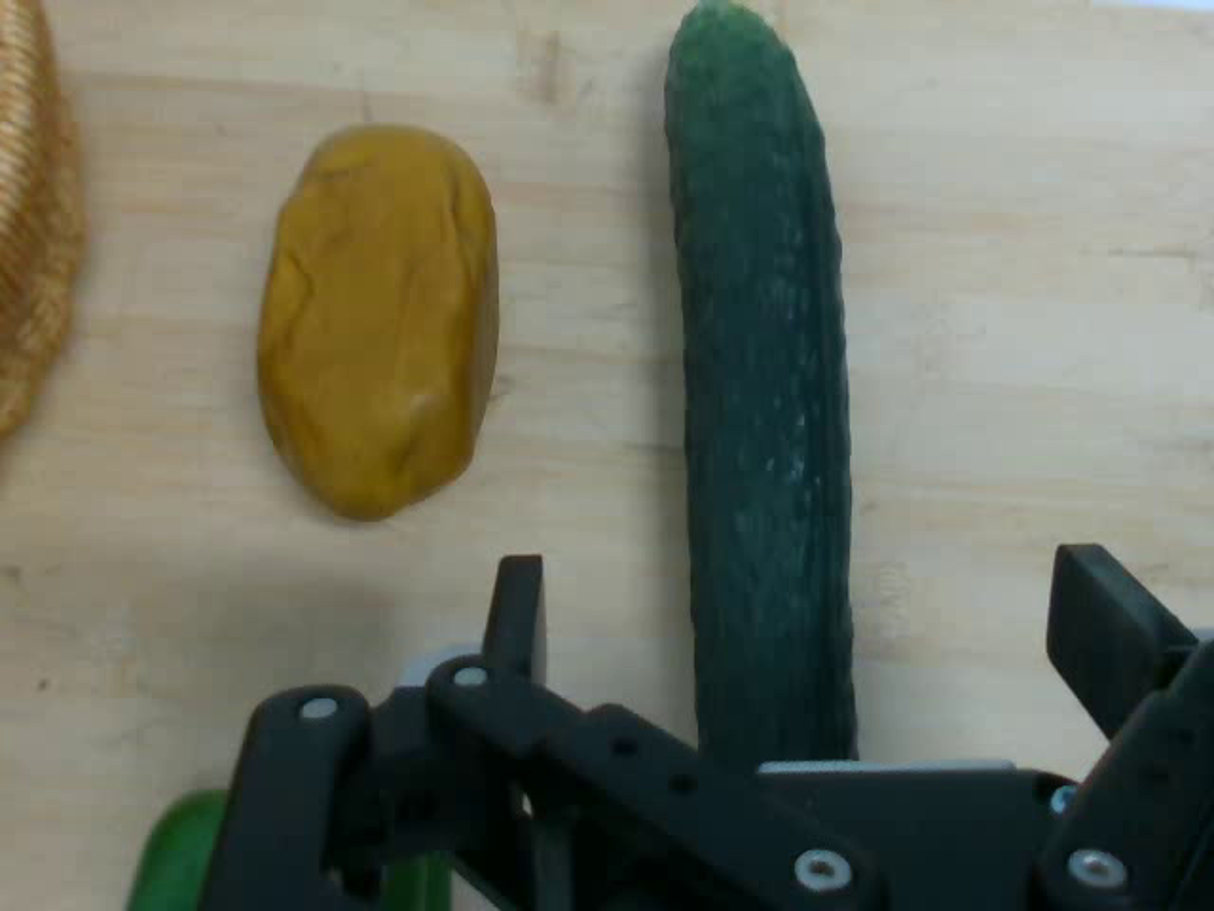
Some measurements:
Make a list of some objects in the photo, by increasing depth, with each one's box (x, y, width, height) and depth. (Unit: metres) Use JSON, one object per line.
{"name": "woven wicker basket", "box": [0, 0, 83, 437], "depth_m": 0.240}
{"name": "yellow potato", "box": [258, 127, 241, 393], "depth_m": 0.245}
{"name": "green object", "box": [666, 0, 189, 771], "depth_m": 0.262}

